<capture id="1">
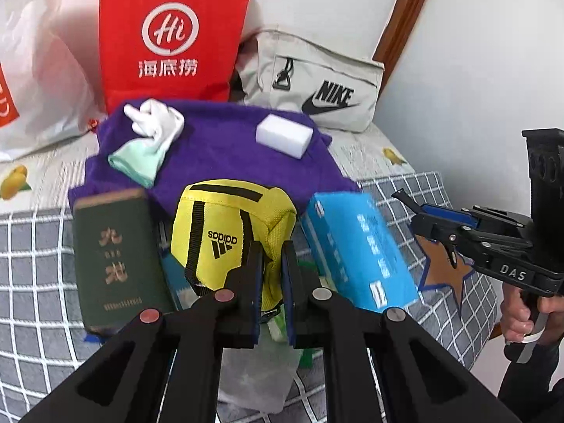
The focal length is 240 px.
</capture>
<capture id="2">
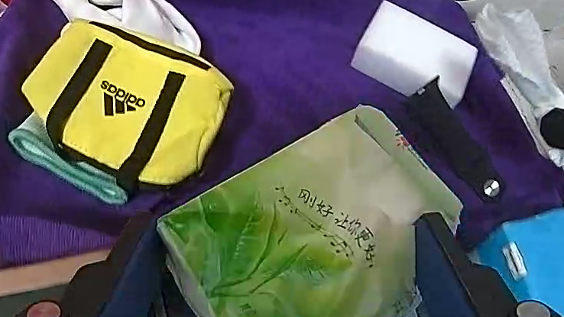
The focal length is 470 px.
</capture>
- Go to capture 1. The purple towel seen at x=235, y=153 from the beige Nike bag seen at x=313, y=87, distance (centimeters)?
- 20.1 cm
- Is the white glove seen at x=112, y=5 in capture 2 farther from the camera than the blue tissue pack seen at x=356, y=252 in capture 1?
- yes
